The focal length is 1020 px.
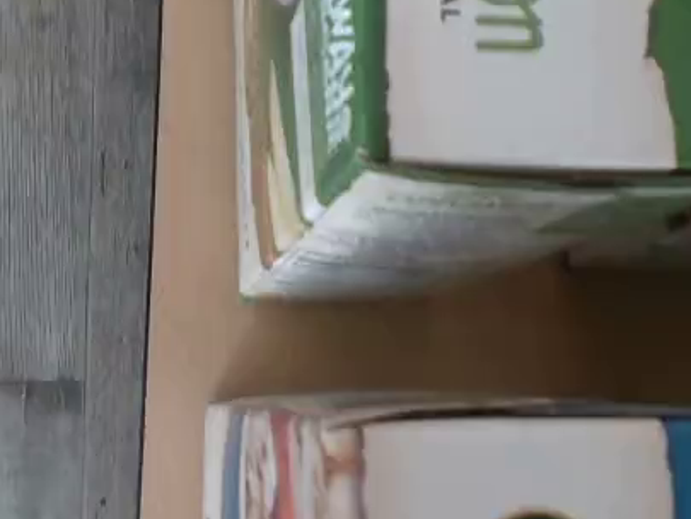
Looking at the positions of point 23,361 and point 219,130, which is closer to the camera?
point 219,130

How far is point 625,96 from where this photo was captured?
14.8 cm

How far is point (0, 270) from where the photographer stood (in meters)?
0.407

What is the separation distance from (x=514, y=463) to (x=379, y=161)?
0.044m

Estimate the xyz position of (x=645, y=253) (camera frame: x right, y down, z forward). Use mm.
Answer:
(90, -2, 316)

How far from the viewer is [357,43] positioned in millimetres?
143

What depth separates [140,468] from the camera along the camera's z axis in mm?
334

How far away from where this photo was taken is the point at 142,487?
33.0 centimetres

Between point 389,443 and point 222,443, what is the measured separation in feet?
0.431

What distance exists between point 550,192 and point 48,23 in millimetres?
326

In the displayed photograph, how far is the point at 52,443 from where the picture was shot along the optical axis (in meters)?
0.400

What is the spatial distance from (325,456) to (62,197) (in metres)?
0.304

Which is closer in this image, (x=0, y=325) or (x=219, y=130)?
(x=219, y=130)

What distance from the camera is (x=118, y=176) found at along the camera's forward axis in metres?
0.419

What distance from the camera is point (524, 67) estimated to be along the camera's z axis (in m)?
0.146

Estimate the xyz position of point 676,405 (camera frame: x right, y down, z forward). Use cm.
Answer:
(11.0, 4.9, 34.8)

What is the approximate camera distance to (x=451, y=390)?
34.2 centimetres

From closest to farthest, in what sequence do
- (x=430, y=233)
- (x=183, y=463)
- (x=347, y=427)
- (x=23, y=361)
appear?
(x=347, y=427) < (x=430, y=233) < (x=183, y=463) < (x=23, y=361)

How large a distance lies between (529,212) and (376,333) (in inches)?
7.00

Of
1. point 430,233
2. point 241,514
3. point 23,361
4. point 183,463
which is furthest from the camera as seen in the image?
point 23,361

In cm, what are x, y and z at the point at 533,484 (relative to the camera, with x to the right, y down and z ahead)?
(2.5, 2.9, 13.7)

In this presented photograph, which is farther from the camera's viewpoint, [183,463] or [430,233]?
[183,463]
